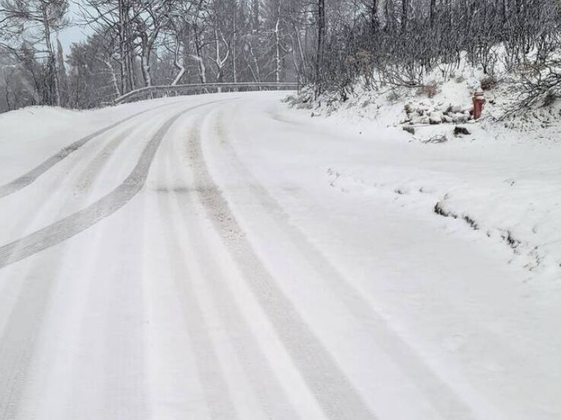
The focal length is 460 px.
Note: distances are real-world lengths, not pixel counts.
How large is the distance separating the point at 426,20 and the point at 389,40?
3.91ft

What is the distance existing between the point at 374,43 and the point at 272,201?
10.4 meters

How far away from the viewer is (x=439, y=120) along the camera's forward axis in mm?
10565

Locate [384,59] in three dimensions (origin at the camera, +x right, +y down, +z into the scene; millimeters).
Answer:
(2949, -4364, 13863)

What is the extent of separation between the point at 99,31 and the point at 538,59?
28.5m

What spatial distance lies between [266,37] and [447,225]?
44.0m

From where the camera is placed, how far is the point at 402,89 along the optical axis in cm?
1266

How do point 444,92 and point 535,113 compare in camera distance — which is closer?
point 535,113

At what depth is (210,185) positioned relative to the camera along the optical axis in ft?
22.3

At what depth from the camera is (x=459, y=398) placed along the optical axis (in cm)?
253

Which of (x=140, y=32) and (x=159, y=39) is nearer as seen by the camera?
(x=140, y=32)

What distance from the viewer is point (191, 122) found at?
44.0 ft

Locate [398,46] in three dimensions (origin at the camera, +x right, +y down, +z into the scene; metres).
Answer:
(3.32, -4.71, 13.78)

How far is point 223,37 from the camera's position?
37.8 m

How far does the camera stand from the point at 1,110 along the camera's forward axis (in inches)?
1895

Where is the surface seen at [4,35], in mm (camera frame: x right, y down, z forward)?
(-10929, -6944, 17044)

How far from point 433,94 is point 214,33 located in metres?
28.4

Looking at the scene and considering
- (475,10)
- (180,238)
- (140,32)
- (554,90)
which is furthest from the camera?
(140,32)

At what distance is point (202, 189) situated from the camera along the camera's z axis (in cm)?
654

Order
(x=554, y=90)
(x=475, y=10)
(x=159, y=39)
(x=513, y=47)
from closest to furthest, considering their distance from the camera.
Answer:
(x=554, y=90)
(x=513, y=47)
(x=475, y=10)
(x=159, y=39)

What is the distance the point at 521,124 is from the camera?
9.16 meters

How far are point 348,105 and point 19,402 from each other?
43.5ft

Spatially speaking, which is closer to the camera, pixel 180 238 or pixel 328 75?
pixel 180 238
